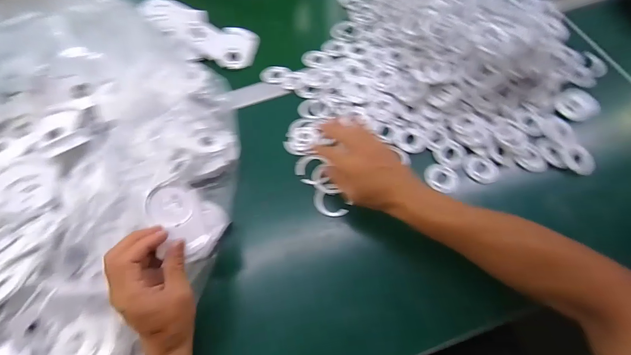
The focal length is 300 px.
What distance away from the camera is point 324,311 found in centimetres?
43.2

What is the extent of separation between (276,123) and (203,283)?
0.879 ft

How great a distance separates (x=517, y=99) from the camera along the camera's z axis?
1.632ft

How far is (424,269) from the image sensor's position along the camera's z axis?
0.435 metres

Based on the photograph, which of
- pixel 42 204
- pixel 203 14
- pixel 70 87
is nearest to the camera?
pixel 42 204

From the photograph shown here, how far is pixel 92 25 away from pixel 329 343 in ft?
1.908

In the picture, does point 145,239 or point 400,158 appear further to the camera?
point 400,158

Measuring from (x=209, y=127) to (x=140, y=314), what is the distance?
0.267 meters

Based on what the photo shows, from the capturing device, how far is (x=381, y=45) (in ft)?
1.799

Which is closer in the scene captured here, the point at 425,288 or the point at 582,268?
the point at 582,268

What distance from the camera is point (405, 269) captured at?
1.438 ft

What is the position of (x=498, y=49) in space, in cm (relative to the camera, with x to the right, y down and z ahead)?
(26.8, -18.8, 43.9)

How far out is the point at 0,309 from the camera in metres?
0.356

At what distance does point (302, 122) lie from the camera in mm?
506

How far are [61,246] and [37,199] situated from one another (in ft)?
0.354

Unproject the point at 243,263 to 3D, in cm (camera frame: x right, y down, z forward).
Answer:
(-10.7, 12.7, 44.4)

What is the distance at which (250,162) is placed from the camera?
0.472m

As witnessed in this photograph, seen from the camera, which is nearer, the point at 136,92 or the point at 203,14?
the point at 136,92

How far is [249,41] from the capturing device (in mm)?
579

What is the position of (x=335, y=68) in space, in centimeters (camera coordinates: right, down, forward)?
(3.6, -19.5, 53.7)

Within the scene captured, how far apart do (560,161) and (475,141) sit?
12.8 centimetres

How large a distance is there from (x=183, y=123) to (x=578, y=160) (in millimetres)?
591

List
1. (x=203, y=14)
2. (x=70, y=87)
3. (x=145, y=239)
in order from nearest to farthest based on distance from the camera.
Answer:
(x=145, y=239), (x=70, y=87), (x=203, y=14)
